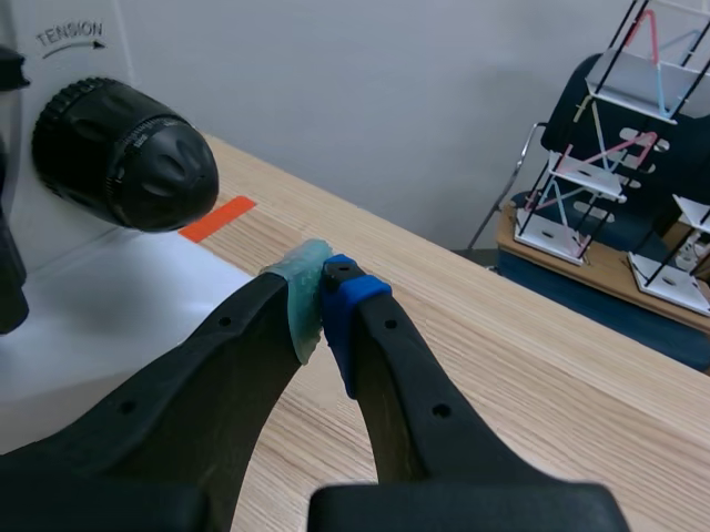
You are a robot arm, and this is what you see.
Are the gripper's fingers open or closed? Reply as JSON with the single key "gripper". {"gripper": "closed"}
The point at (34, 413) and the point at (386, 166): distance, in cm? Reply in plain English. The 3D distance between the point at (34, 413) and the point at (386, 166) comes to 115.3 cm.
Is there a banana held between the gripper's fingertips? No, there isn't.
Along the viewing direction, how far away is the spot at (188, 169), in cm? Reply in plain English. Along the camera's viewing axis, the spot at (188, 169) is 16.8 cm out.
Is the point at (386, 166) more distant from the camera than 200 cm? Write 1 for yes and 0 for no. 0
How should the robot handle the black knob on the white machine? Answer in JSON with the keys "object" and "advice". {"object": "black knob", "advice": "Open the fingers, grip the ridged edge gently on both sides, and turn it slowly without pulling on it."}
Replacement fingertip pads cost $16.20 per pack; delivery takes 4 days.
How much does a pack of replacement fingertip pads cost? A pack of replacement fingertip pads costs $16.20.
